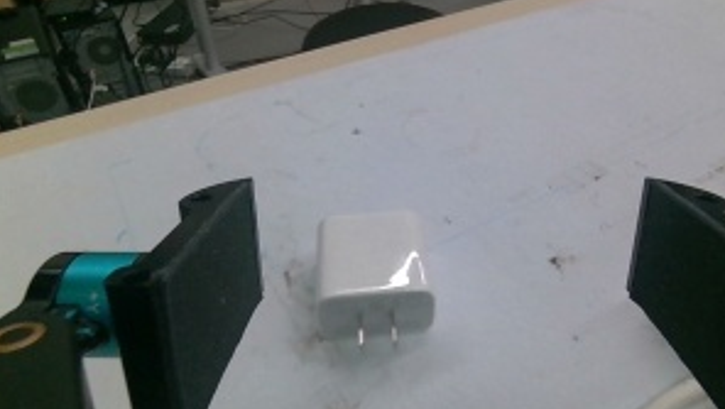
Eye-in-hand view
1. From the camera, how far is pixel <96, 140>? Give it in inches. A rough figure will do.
14 inches
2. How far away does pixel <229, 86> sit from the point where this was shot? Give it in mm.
405 millimeters
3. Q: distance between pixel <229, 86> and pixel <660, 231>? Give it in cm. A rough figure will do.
36 centimeters
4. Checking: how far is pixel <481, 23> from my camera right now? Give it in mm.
476 millimeters
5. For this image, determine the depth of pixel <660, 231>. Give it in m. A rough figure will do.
0.10 meters
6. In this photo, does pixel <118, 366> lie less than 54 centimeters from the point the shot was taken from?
Yes
